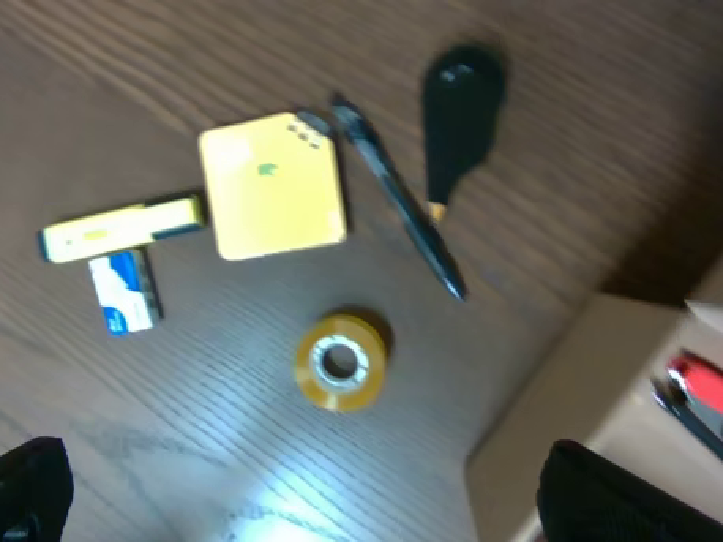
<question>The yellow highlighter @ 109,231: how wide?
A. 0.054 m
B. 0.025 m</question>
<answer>B.</answer>
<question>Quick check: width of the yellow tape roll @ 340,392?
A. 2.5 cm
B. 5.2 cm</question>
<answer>B.</answer>
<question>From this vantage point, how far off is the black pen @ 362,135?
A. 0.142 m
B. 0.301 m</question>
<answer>B.</answer>
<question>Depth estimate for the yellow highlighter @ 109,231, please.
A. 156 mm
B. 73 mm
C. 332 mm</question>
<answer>C.</answer>
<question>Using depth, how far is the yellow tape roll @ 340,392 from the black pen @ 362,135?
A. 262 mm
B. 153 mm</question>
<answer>B.</answer>
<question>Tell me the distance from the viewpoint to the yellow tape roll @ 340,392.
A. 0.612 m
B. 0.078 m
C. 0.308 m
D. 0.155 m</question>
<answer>C.</answer>
